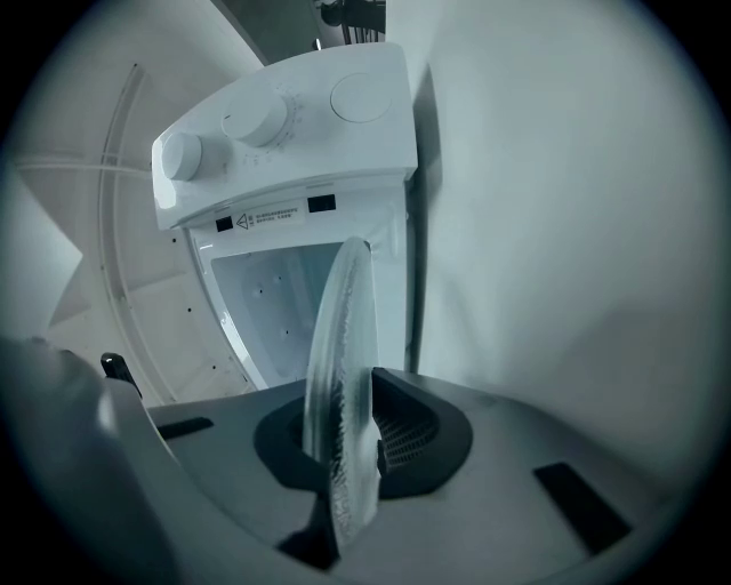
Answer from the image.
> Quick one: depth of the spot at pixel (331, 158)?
Roughly 0.084 m
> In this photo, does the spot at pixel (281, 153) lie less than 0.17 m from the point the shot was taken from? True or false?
True
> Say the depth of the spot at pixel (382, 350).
Roughly 0.176 m
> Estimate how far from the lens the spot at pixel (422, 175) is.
Roughly 0.127 m
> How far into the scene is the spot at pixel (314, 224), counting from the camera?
Roughly 0.131 m
